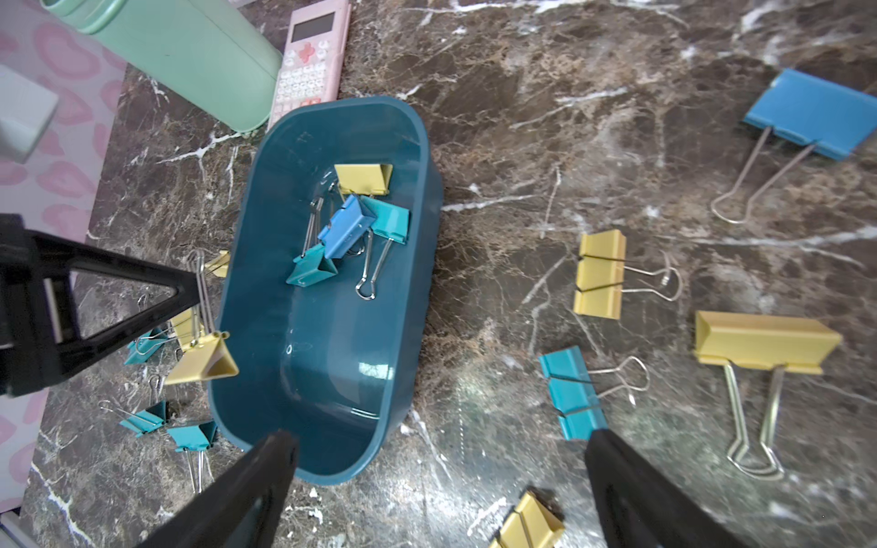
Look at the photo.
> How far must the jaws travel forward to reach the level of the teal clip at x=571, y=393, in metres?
0.079 metres
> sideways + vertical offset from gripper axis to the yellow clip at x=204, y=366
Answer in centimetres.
13.0 centimetres left; 3.2 centimetres down
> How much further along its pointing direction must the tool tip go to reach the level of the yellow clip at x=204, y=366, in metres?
0.069 metres
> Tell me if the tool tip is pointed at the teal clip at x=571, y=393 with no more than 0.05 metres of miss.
No
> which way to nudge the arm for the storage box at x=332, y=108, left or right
Left
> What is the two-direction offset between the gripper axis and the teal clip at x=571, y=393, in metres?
0.084 metres right; 0.060 metres down
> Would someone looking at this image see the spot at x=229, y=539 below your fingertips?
Yes
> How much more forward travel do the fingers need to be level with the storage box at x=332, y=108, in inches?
7.9 inches
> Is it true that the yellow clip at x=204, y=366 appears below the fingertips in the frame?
No
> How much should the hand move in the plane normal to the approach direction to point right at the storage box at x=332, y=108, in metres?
0.080 metres left; 0.089 metres up
